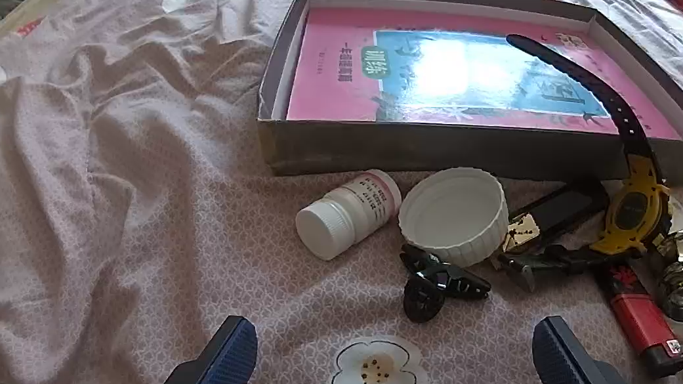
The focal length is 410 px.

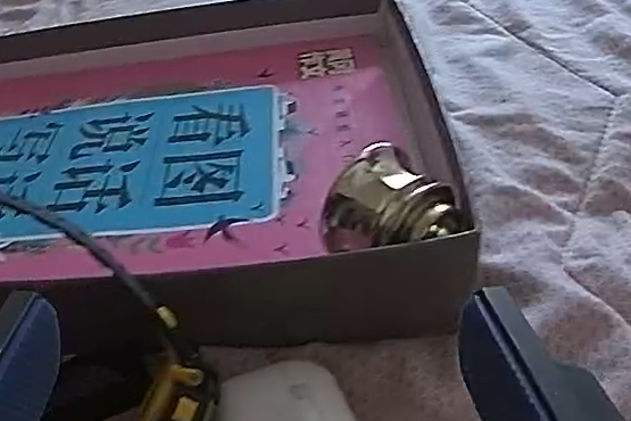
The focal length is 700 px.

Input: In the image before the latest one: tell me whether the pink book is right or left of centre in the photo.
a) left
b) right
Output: b)
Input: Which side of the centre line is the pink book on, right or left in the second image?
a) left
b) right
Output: a)
